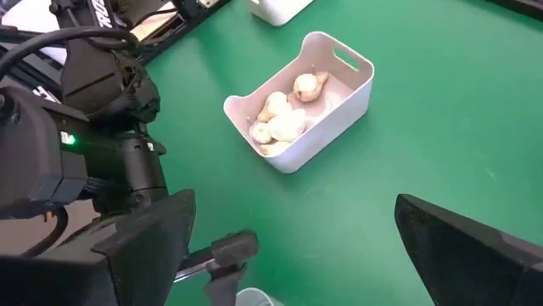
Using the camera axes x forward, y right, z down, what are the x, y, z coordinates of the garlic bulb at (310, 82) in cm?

(43.7, 6.0, -11.6)

